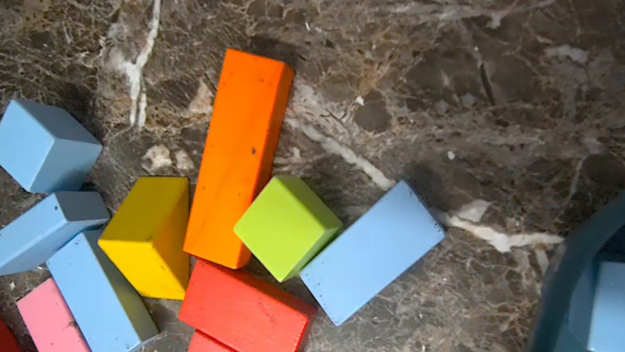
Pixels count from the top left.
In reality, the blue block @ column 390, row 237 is 28 millimetres wide.
